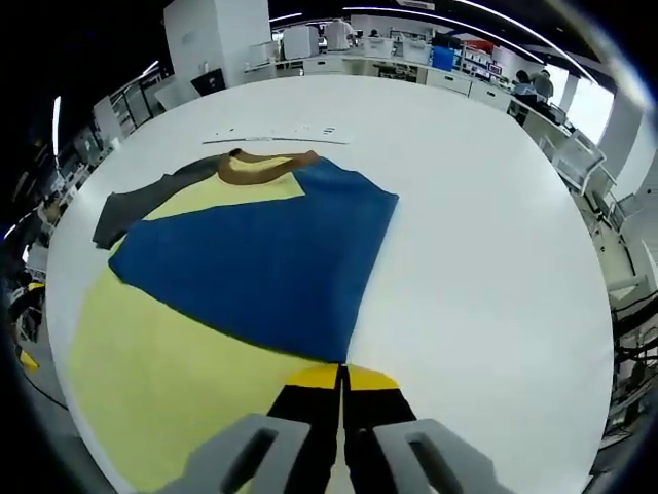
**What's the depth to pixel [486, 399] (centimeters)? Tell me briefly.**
The image puts pixel [486, 399] at a depth of 10.1cm.

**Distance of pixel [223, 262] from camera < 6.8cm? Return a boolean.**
False

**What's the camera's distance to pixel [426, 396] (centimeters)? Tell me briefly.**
From the lens, pixel [426, 396] is about 10.9cm away.

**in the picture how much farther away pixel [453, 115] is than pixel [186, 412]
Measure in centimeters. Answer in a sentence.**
From the viewpoint, pixel [453, 115] is farther than pixel [186, 412] by approximately 25.3cm.

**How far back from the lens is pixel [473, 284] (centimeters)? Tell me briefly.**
Judging by eye, pixel [473, 284] is 14.7cm from the camera.

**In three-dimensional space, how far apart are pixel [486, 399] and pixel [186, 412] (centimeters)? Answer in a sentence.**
The segment joining pixel [486, 399] and pixel [186, 412] has a length of 21.1cm.

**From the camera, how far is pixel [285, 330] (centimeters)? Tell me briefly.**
In camera coordinates, pixel [285, 330] has a depth of 13.0cm.

